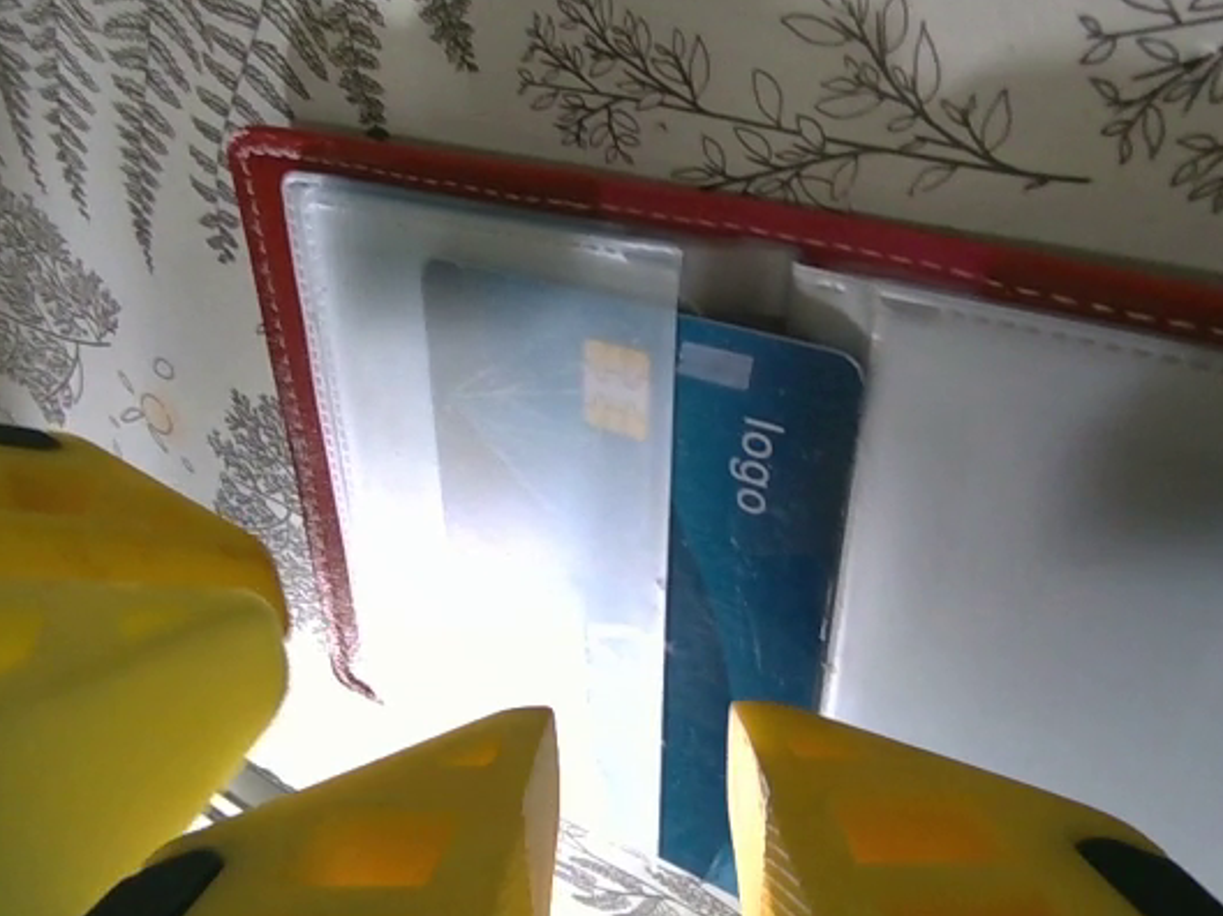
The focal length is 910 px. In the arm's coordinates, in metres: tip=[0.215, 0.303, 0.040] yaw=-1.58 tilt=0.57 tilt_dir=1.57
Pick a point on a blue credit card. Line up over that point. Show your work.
Blue credit card: at (768, 405)
Going straight down, the gripper lands at: (728, 644)
Offset right in the image ≈ 0.004 m
Offset up in the image ≈ 0.032 m
Image right, in the arm's axes = (cos(yaw), sin(yaw)) = (cos(-1.58), sin(-1.58)) = (-0.009, -1.000)
Image up, in the arm's axes = (-sin(yaw), cos(yaw)) = (1.000, -0.009)
Move = offset right * image right + offset up * image up = 0.004 * (-0.009, -1.000) + 0.032 * (1.000, -0.009) = (0.032, -0.004) m
Goal = tip + move = (0.215, 0.303) + (0.032, -0.004) = (0.247, 0.299) m
Distance to move = sqrt(0.032^2 + (-0.004)^2) = 0.032 m
Already lined up (within 0.02 m)? 0.032 >= 0.02, so no
